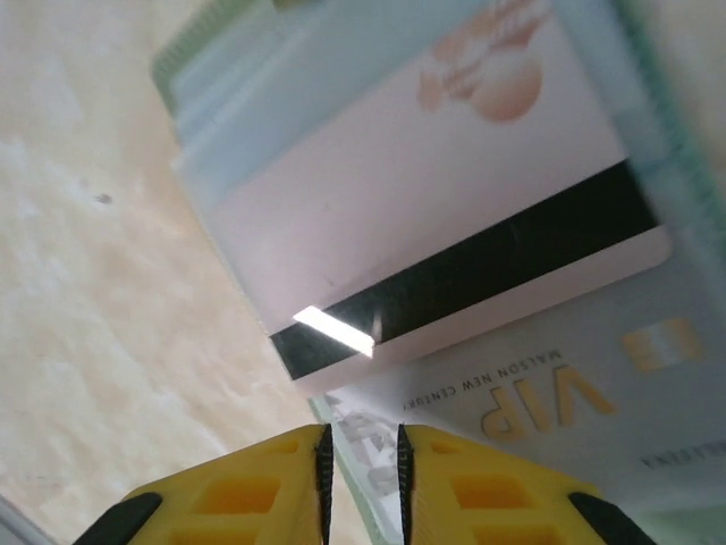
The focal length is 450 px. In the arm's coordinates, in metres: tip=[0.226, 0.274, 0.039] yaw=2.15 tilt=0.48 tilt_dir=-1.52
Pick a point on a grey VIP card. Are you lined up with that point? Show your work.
Grey VIP card: at (567, 409)
Spot straight below the gripper: (406, 393)
Gap right in the picture ≈ 0.039 m
Gap up in the picture ≈ 0.002 m
Picture right, in the arm's axes = (cos(yaw), sin(yaw)) = (cos(2.15), sin(2.15)) = (-0.547, 0.837)
Picture up, in the arm's axes = (-sin(yaw), cos(yaw)) = (-0.837, -0.547)
Move = gap right × picture right + gap up × picture up = 0.039 × (-0.547, 0.837) + 0.002 × (-0.837, -0.547) = (-0.023, 0.032) m
Goal = tip + move = (0.226, 0.274) + (-0.023, 0.032) = (0.203, 0.306) m
Distance to move = √((-0.023)² + 0.032²) = 0.039 m
Lined up (within 0.02 m)? 0.039 ≥ 0.02, so no
